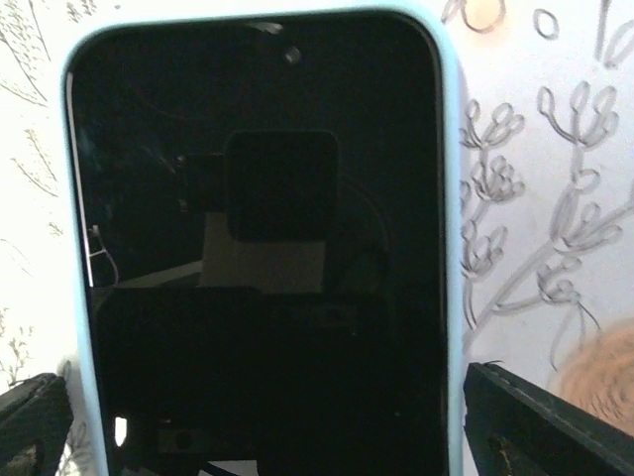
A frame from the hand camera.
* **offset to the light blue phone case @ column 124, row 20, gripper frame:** Left 0.03 m, up 0.08 m, forward 0.03 m.
